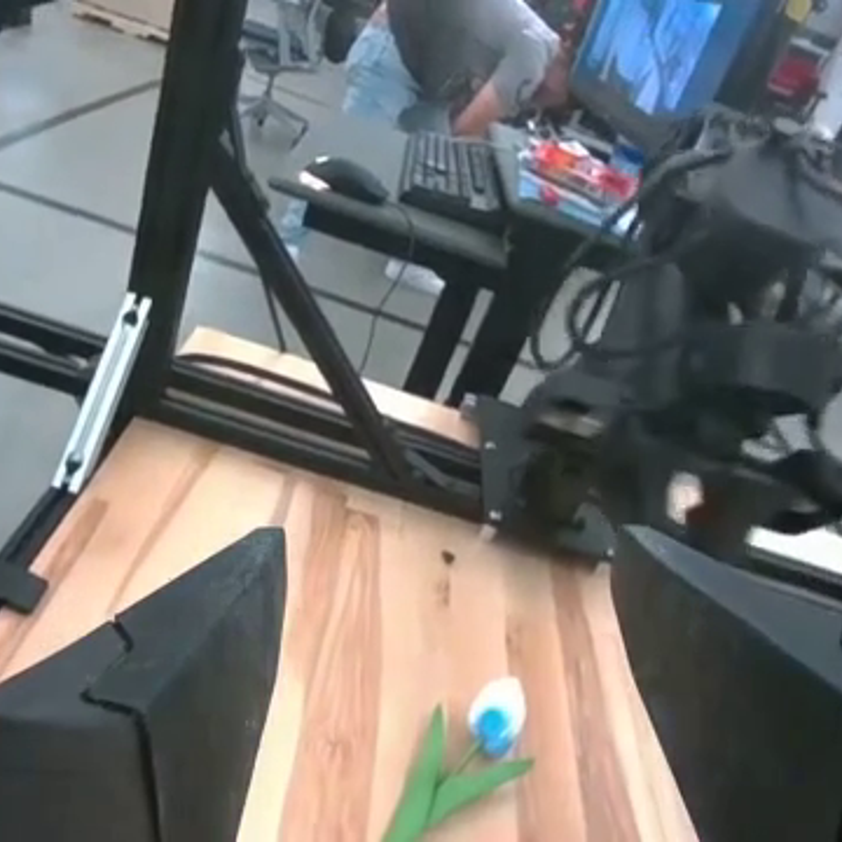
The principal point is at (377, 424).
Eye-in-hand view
Question: I'm trying to figure out where the broad green leaf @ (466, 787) is compared to the tips of the gripper fingers. Can you give me x, y, z in centimeters? The axes follow the camera: x right, y down, z forward.
Answer: (4.0, 18.8, 32.3)

